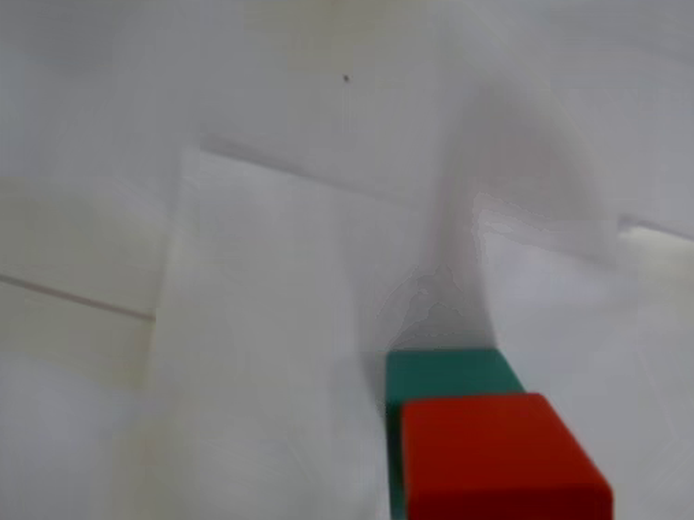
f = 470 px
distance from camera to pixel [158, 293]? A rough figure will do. 22 centimeters
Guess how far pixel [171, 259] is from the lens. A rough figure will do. 22 centimeters
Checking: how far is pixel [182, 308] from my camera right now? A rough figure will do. 22 centimeters
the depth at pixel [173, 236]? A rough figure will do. 22 centimeters
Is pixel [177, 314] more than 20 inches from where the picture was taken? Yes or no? no
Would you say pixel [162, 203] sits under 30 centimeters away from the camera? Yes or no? yes
